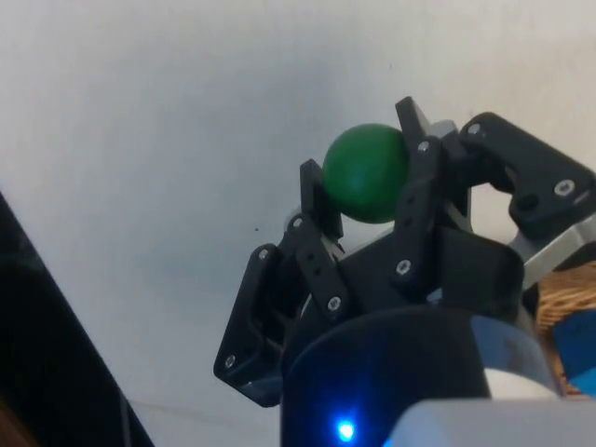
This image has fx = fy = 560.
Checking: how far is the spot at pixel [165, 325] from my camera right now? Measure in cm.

About 50.1 centimetres from the camera.

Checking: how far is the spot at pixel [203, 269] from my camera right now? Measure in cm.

About 45.0 centimetres from the camera.

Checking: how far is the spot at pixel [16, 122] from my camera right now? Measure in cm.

About 37.7 centimetres from the camera.

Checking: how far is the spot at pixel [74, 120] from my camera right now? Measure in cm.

About 37.1 centimetres from the camera.

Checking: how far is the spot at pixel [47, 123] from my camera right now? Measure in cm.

About 37.5 centimetres from the camera.

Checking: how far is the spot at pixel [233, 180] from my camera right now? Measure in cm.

About 38.9 centimetres from the camera.

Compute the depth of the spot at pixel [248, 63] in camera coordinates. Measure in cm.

33.2 centimetres.

